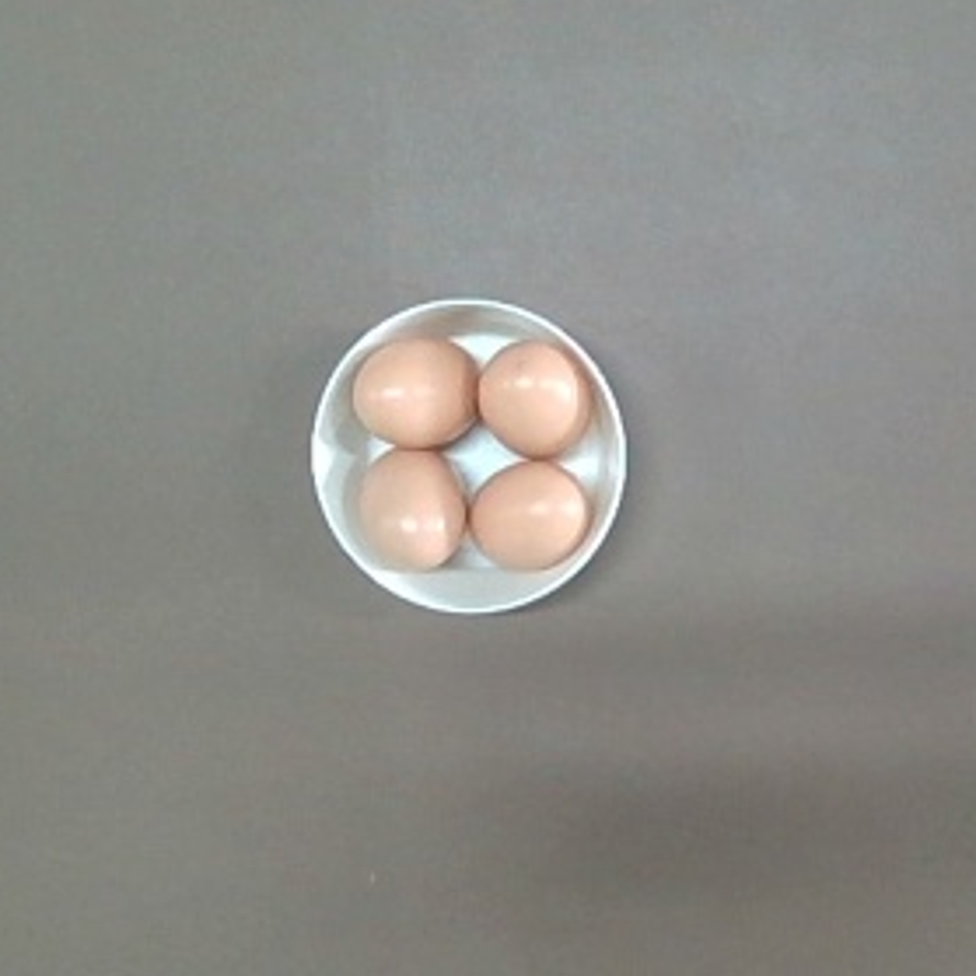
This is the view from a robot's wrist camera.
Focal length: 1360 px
> To pick up the orange-brown egg at <407, 494>, how wide is it across?
A: 60 millimetres
B: 40 millimetres
B: 40 millimetres
> From where this photo was taken, how far away is the orange-brown egg at <407, 494>?
A: 515 millimetres
B: 2228 millimetres
C: 1071 millimetres
A: 515 millimetres
